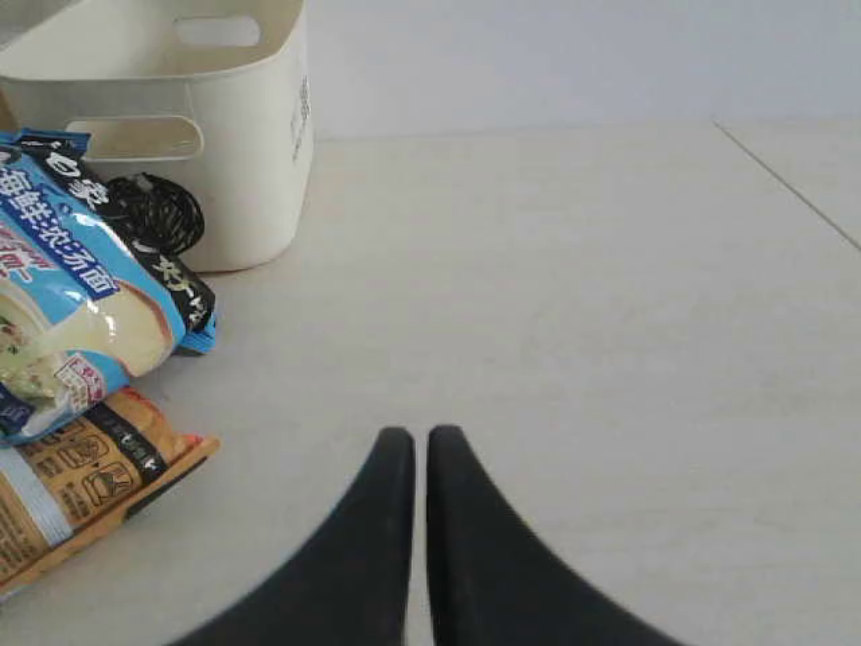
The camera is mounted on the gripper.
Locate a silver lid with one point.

no silver lid in this image

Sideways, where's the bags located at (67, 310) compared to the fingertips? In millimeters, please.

167 mm to the left

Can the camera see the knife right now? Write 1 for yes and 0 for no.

0

